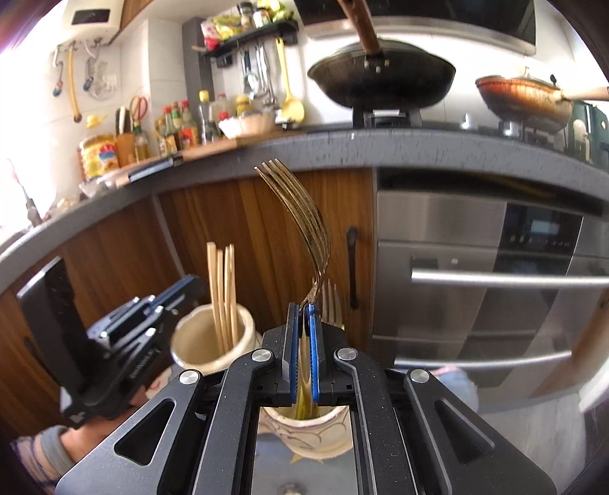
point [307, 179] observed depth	329mm
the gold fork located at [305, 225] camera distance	132mm
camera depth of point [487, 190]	257mm
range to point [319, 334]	93mm
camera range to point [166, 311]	156mm
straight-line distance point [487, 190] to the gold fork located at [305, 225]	302mm
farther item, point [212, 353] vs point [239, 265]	point [239, 265]
